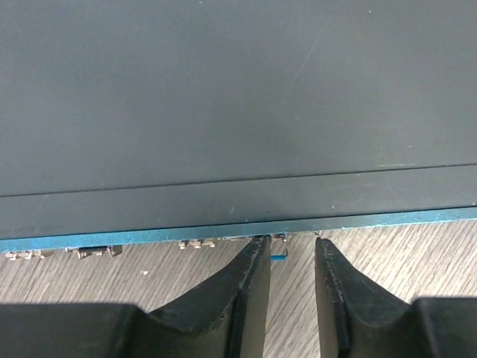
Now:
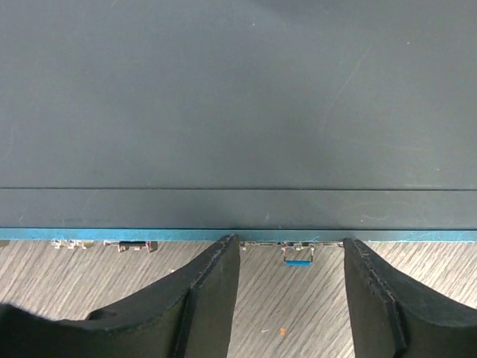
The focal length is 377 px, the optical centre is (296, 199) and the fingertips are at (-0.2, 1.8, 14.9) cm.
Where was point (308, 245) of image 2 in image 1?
[280, 237]
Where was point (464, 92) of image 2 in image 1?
[433, 62]
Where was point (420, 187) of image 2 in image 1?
[393, 167]
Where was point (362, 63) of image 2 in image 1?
[322, 37]
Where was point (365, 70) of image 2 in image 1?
[325, 45]
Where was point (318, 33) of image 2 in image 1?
[271, 7]
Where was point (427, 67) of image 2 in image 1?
[392, 37]
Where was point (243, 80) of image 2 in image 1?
[194, 65]
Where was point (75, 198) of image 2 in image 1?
[23, 205]
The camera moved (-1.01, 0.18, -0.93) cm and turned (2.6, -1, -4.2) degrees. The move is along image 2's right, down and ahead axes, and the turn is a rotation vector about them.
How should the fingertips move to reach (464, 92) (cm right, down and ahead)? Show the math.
Match in image 1: (433, 62)
Lens distortion: small
With the camera's turn undone = (433, 62) rotated by (-2.6, 1, 4.2) degrees = (447, 91)
Disparity in x = 447 - 464 = -17 px
Pixels from centre = 447 - 296 = 151 px
Depth = (focal length · move right - pixels from centre · move ahead) / disparity = (377 · (-1.01) - 151 · (-0.93)) / (-17) = (-380.77 - (-140.43)) / (-17) = -240.34 / (-17) = 14.1 cm
Right of the camera = (x - centre x) · depth / focal length = (464 - 296) · 14.1 / 377 = 6.3 cm
Down from the camera = (y - centre y) · depth / focal length = (92 - 199) · 14.1 / 377 = -4.0 cm
From the fingertips = (right, down, depth) - fingertips = (6.3, -4.0, 14.1) - (-0.2, 1.8, 14.9) = (6.5, -5.8, -0.8) cm
Is that point where the fingertips would close? no
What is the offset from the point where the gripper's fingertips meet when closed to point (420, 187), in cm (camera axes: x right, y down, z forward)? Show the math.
Match in image 1: (393, 167)
Lens distortion: small
With the camera's turn undone = (393, 167) rotated by (-2.6, 1, 4.2) degrees = (401, 191)
Disparity in x = 401 - 420 = -19 px
Pixels from centre = 401 - 296 = 105 px
Depth = (focal length · move right - pixels from centre · move ahead) / disparity = (377 · (-1.01) - 105 · (-0.93)) / (-19) = (-380.77 - (-97.65)) / (-19) = -283.12 / (-19) = 14.9 cm
Right of the camera = (x - centre x) · depth / focal length = (420 - 296) · 14.9 / 377 = 4.9 cm
Down from the camera = (y - centre y) · depth / focal length = (187 - 199) · 14.9 / 377 = -0.5 cm
From the fingertips = (right, down, depth) - fingertips = (4.9, -0.5, 14.9) - (-0.2, 1.8, 14.9) = (5.1, -2.3, 0.0) cm
Is that point where the fingertips would close? no
